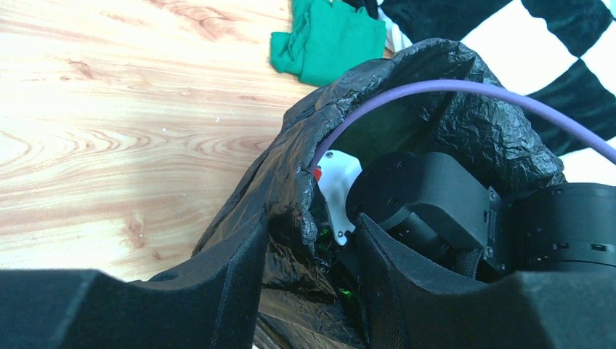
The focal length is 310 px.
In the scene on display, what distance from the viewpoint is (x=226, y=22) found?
1.432 ft

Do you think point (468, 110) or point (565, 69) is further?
point (565, 69)

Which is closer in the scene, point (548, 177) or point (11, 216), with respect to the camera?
point (548, 177)

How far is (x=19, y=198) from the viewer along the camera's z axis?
0.272 m

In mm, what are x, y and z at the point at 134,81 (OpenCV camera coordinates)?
(-202, -108, 349)

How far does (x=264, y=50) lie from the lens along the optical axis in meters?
0.459

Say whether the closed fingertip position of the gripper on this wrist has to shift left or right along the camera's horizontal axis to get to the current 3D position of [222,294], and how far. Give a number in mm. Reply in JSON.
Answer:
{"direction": "left", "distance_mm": 21}

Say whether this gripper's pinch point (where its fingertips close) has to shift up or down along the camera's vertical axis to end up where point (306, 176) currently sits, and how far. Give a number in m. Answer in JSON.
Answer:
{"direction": "up", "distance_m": 0.019}

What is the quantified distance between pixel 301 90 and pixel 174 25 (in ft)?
0.618

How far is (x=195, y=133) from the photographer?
372 mm

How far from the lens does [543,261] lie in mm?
166

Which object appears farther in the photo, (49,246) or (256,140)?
(256,140)

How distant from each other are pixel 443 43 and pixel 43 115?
0.357 m

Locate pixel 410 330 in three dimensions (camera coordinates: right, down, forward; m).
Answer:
(0.020, 0.031, 0.063)

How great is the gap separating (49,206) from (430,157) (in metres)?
0.326

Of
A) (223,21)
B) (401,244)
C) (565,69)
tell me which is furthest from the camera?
(565,69)

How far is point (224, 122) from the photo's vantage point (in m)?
0.394

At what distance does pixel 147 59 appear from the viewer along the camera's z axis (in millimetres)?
364

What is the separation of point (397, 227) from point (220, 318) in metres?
0.126

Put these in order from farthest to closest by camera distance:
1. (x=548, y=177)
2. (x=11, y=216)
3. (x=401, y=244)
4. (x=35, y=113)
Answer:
(x=35, y=113) → (x=11, y=216) → (x=548, y=177) → (x=401, y=244)

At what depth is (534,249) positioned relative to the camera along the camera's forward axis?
173 mm

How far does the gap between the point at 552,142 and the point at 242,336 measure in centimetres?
63.5

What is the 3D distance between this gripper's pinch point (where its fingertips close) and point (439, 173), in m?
0.074

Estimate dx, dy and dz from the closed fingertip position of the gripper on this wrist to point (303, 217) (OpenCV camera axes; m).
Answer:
(-0.003, -0.004, -0.033)

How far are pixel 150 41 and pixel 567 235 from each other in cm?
43.6

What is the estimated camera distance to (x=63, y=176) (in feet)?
0.961

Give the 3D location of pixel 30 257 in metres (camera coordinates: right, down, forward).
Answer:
(-0.242, 0.068, 0.266)
